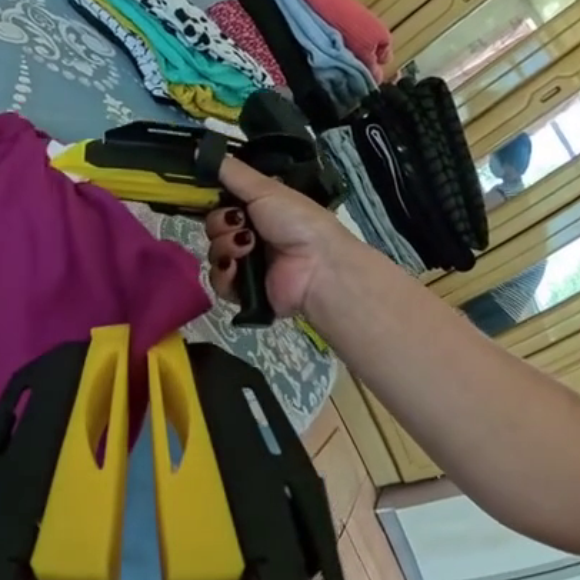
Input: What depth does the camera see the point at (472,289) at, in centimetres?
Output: Approx. 132 centimetres
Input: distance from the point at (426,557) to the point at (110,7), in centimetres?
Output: Approx. 222 centimetres
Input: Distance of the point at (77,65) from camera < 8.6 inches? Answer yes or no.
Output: No
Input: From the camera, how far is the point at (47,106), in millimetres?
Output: Approx. 355 millimetres
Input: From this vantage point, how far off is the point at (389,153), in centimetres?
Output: Approx. 83 centimetres
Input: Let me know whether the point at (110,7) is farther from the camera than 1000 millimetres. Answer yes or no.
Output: No
